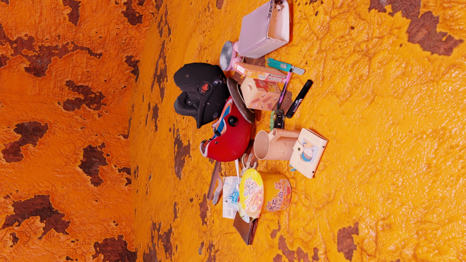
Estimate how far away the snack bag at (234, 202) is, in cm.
115.6
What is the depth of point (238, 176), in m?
1.208
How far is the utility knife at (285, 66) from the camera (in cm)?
104.2
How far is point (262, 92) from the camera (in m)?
1.036
